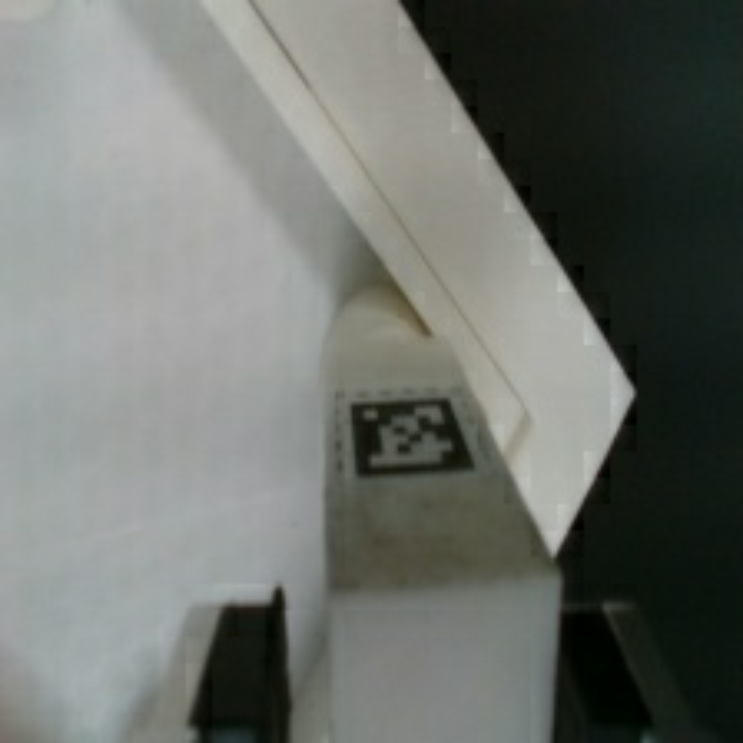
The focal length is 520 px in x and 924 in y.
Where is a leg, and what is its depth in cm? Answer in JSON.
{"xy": [416, 532], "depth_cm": 7.2}
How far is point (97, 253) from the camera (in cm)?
14.3
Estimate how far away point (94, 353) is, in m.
0.147
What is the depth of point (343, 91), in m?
0.118
